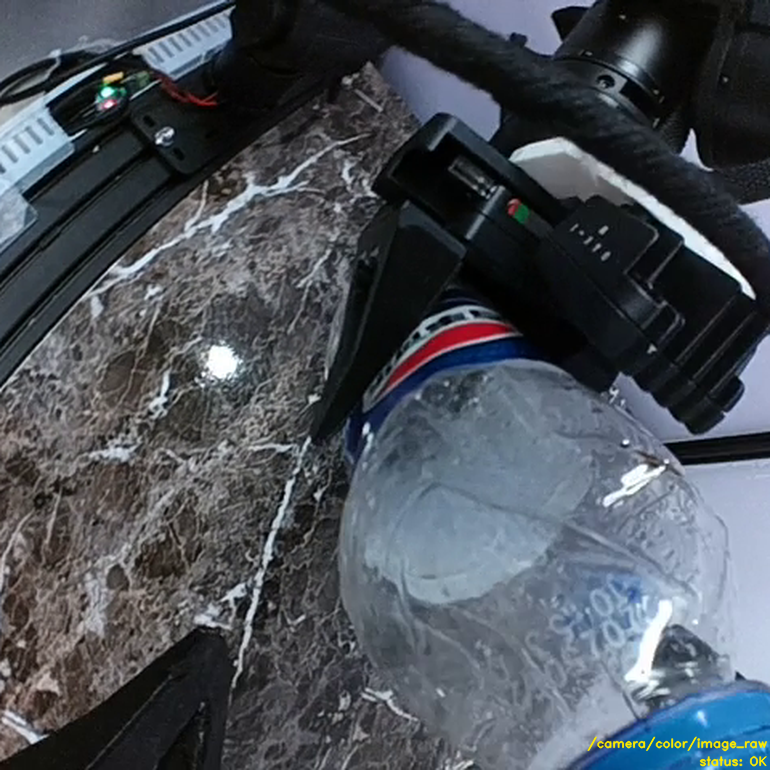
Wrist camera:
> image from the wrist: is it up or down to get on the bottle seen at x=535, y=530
up
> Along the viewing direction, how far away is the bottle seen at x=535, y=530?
roughly 7.0 cm
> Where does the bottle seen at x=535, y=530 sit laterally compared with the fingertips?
1.2 cm right
